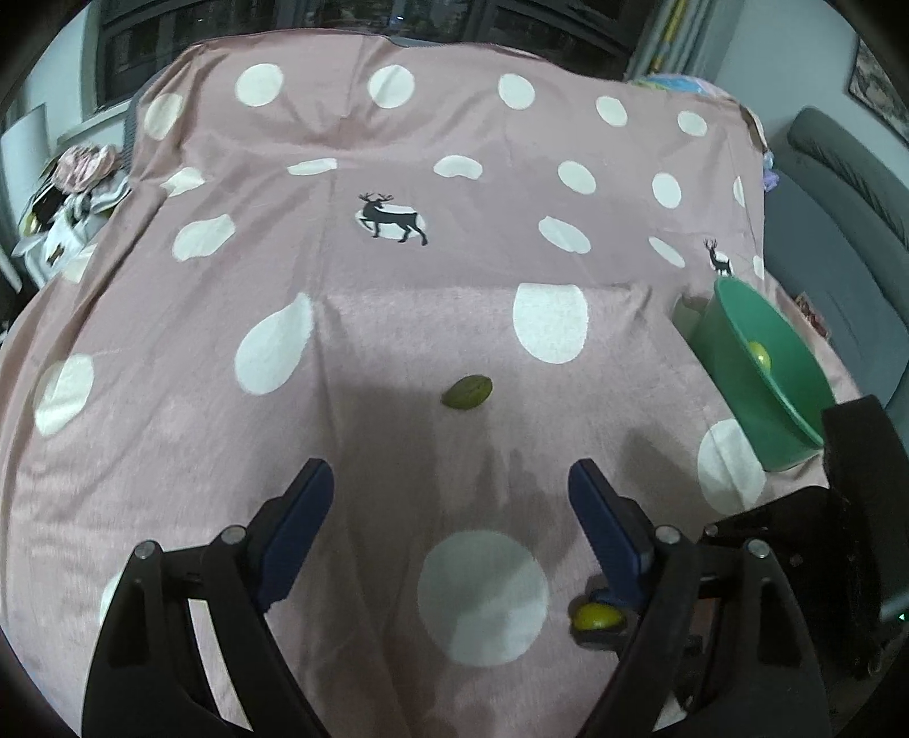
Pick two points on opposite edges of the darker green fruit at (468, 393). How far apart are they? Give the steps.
Real size ~ 2.9 cm
Endpoints: (449, 408), (489, 377)
Apparent size = sqrt((489 - 449)**2 + (408 - 377)**2) = 51 px
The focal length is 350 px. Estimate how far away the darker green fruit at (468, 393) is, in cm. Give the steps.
Distance = focal length * real size / apparent size = 350 * 2.9 / 51 = 19.9 cm
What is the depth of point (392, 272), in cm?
24.2
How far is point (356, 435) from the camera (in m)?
0.162
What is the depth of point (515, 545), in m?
0.159
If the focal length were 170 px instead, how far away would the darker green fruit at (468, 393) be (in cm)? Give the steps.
Distance = focal length * real size / apparent size = 170 * 2.9 / 51 = 9.7 cm
